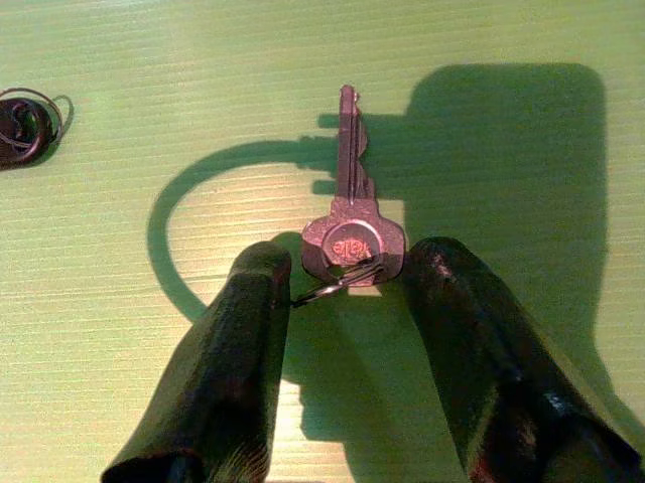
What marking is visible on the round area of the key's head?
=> The round area of the key's head bears raised lettering.
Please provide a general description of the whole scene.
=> Two dark gripper fingers reach in from the bottom of the view on either side of a metal key with a ring through its head. The key lies on a greenish surface crossed by dark shadows. A black object with a thin metal ring is partly visible at the left edge.
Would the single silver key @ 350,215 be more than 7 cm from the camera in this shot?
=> yep
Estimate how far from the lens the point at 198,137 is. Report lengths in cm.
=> 12.0 cm
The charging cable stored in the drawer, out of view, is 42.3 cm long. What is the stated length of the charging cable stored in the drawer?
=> The charging cable is stated to be 42.3 cm long.
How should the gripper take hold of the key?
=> Grip the head gently from both sides.
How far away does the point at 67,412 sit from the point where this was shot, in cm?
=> 12.0 cm
